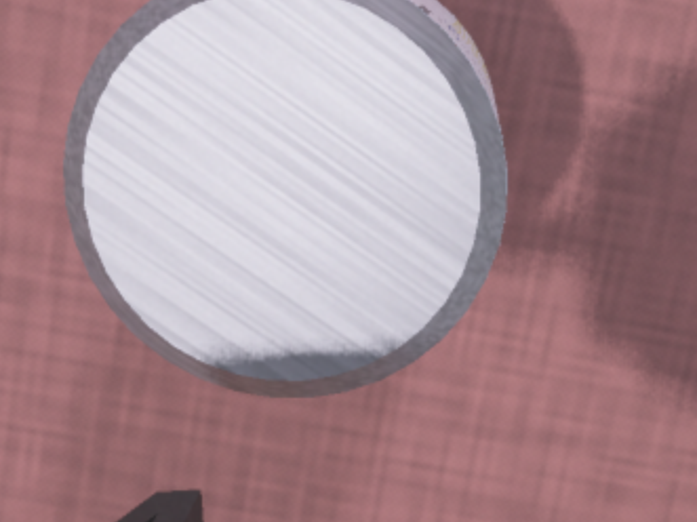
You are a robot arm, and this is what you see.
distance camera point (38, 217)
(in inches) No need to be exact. 13 in.
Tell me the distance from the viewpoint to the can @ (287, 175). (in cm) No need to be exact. 20 cm.
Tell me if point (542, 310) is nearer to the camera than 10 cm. No.
